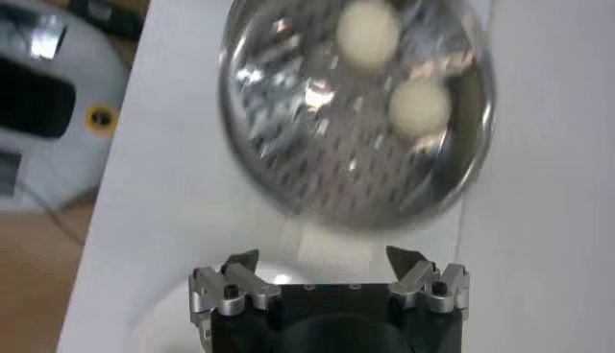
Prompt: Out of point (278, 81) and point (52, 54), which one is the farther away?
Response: point (52, 54)

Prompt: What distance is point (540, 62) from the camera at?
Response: 25.4 inches

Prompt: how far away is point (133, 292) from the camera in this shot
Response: 17.1 inches

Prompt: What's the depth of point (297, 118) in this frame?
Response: 14.0 inches

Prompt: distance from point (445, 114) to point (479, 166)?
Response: 2.9 inches

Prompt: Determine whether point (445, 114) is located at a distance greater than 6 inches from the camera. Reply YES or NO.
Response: YES

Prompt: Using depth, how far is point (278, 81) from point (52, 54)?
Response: 34.4 inches

